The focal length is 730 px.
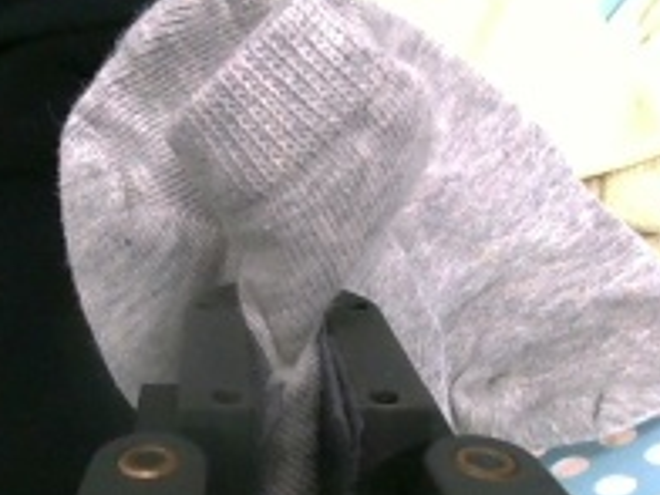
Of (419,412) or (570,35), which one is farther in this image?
(570,35)

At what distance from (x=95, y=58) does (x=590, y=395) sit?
14.7 centimetres

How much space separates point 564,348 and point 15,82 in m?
0.155

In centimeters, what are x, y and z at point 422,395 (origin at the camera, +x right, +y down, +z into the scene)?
(1.0, 1.6, 8.3)

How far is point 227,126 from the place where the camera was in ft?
0.298

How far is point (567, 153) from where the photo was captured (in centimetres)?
21.8

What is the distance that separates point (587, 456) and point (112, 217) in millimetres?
140

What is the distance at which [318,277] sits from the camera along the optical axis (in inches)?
3.86

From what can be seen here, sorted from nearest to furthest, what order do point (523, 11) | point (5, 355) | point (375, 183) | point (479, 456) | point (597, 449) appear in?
1. point (479, 456)
2. point (375, 183)
3. point (5, 355)
4. point (597, 449)
5. point (523, 11)

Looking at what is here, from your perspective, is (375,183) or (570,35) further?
(570,35)

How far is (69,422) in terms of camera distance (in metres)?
0.175

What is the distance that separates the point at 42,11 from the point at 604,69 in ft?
0.500

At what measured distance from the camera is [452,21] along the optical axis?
21.7 cm

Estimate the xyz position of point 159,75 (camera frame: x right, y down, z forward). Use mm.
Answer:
(-24, -24, 100)

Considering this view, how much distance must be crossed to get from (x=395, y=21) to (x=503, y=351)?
9.2 centimetres

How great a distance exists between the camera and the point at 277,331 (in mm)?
100

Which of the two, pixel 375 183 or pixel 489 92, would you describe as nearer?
pixel 375 183

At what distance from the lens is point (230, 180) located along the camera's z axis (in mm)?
92

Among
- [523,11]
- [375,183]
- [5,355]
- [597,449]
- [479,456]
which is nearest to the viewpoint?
[479,456]

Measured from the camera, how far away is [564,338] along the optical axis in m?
0.204

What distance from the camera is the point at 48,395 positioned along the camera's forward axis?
0.569 ft

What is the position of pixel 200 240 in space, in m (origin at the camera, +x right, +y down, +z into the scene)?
(-0.019, -0.001, 0.103)

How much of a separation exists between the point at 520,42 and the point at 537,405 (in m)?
0.101
